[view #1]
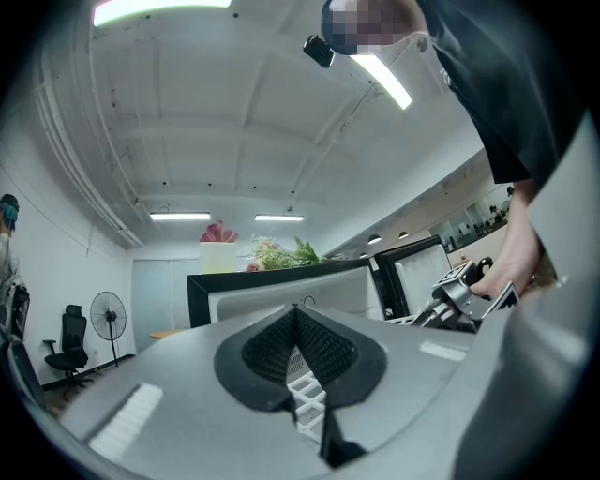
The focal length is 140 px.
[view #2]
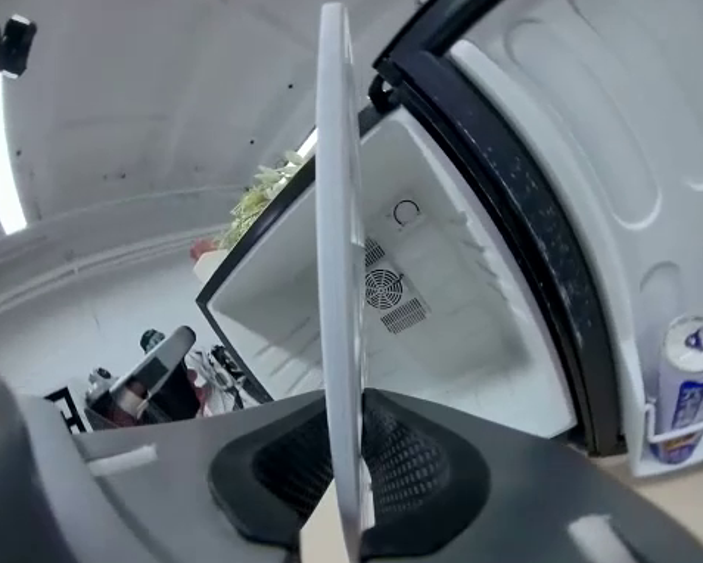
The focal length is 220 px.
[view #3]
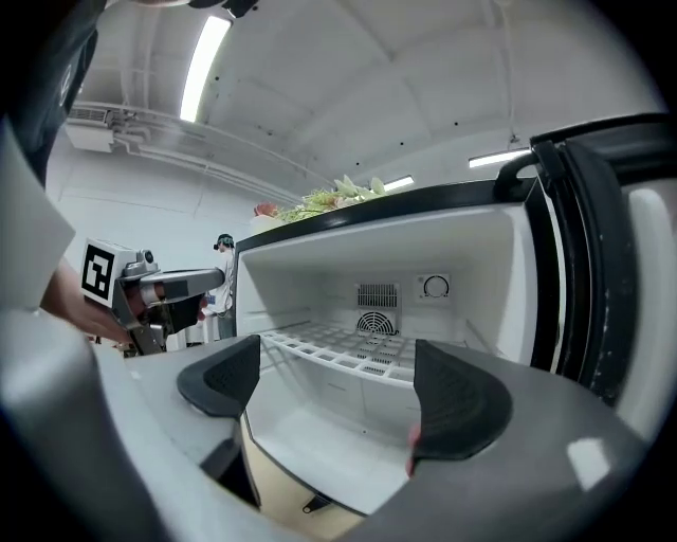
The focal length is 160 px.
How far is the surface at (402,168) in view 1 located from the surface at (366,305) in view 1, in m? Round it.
Around 4.3 meters.
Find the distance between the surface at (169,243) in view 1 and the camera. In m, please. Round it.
Close to 3.6 meters.
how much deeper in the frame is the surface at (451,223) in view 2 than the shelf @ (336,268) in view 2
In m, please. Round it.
The gap is 0.3 meters.
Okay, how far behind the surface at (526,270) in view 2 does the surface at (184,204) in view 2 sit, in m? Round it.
Close to 3.2 meters.
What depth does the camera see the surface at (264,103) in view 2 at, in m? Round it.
Somewhere near 3.0 meters.
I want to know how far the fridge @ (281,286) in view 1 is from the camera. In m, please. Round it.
Roughly 0.2 meters from the viewpoint.
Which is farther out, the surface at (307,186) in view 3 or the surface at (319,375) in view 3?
The surface at (307,186) in view 3 sits farther back.
